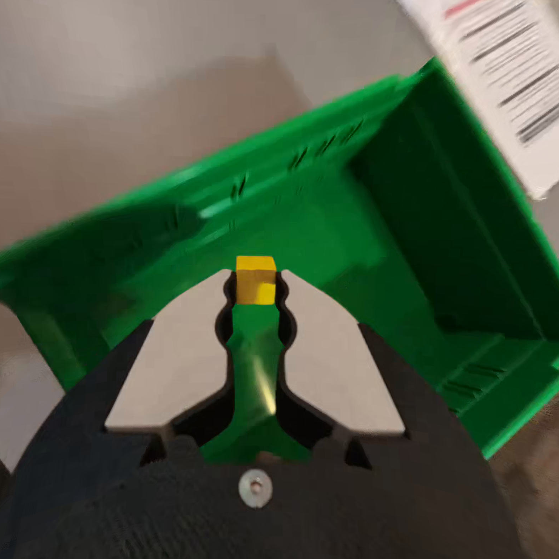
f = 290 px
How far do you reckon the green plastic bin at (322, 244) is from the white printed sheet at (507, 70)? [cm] It's about 31.1 centimeters.
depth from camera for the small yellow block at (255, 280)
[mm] 142 millimeters or so.
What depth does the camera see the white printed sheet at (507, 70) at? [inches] Estimated at 14.0 inches.
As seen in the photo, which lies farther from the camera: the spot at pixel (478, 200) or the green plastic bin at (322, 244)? The green plastic bin at (322, 244) lies farther out.
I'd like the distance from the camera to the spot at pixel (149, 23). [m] Maybe 0.245 meters.
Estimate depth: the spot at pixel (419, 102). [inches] It's about 8.2 inches away.
